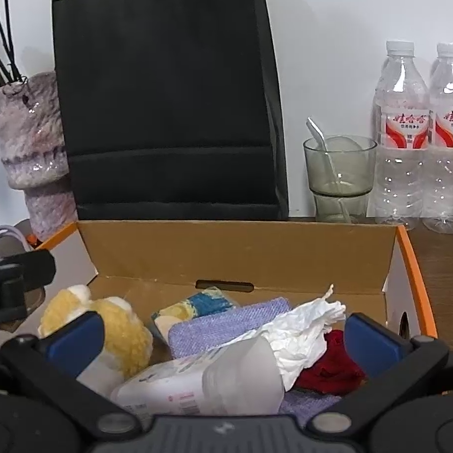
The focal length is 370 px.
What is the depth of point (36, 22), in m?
0.468
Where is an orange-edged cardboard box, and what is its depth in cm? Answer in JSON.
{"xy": [154, 265], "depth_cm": 37.7}
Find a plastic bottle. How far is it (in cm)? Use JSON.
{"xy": [401, 104], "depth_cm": 35.3}
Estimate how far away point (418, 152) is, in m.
0.369
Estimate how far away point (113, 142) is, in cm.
40.1
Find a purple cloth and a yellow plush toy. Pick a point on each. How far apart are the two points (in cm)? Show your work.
Purple cloth: at (192, 337), depth ≈ 26.6 cm
Yellow plush toy: at (126, 354), depth ≈ 22.2 cm
Offset across the image ≈ 3.9 cm
Depth offset = 26.6 - 22.2 = 4.4 cm
Straight-line distance = √(offset across the image² + depth offset²) = √(3.9² + 4.4²) = 5.9 cm
